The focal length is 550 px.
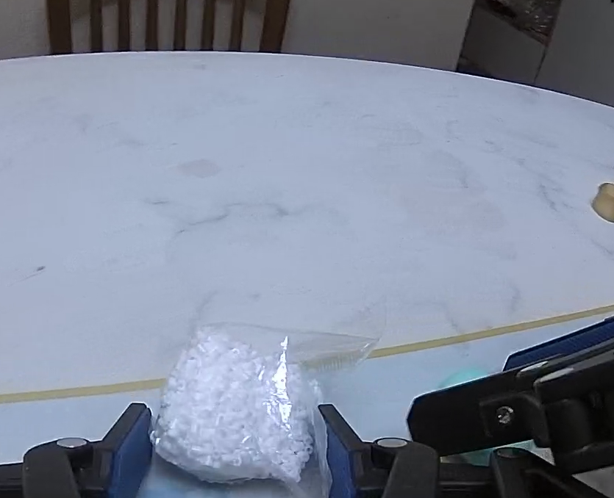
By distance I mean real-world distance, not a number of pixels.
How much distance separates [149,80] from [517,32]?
2.730 m

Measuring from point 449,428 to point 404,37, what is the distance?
126.5cm

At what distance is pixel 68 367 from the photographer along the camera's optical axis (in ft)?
0.577

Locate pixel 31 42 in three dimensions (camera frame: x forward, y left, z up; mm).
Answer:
(928, 522, 416)

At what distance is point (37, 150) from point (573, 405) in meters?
0.284

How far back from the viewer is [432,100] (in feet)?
1.414

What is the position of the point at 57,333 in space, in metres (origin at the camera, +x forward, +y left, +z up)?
(0.186, 0.091, -0.031)

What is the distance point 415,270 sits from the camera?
0.256 m

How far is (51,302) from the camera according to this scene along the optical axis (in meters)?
0.197

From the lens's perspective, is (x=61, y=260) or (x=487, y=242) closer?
(x=61, y=260)

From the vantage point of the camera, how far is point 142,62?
38.8cm

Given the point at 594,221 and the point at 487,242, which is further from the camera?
the point at 594,221

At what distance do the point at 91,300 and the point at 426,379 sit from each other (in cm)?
13.4

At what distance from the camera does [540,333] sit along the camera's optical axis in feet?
0.791

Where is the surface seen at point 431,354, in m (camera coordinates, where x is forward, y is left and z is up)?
(0.217, -0.051, -0.042)

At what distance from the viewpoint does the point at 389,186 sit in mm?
311

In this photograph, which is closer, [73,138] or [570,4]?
[73,138]

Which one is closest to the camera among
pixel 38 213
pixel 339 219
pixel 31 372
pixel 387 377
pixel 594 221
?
pixel 31 372

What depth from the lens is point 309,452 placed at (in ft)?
0.472

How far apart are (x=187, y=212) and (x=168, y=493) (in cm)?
14.1

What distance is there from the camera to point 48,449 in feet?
0.314

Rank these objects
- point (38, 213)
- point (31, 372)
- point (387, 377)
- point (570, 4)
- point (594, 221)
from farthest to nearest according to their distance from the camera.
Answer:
1. point (570, 4)
2. point (594, 221)
3. point (38, 213)
4. point (387, 377)
5. point (31, 372)

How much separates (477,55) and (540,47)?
0.500m
